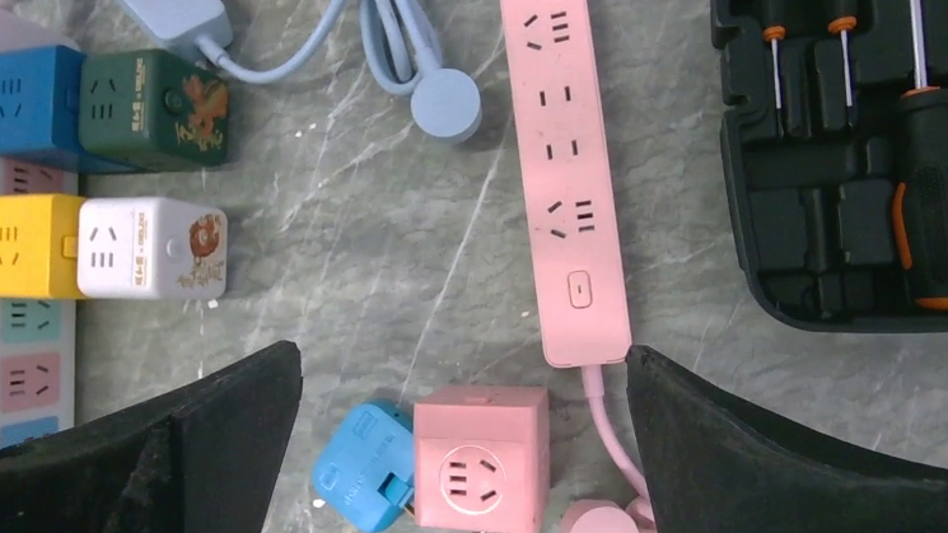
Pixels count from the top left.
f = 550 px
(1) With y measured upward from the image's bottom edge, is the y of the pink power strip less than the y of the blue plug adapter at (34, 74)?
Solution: Yes
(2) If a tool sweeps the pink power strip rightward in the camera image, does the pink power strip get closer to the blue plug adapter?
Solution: No
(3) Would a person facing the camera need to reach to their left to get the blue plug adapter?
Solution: No
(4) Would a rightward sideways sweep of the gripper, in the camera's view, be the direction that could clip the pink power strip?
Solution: Yes
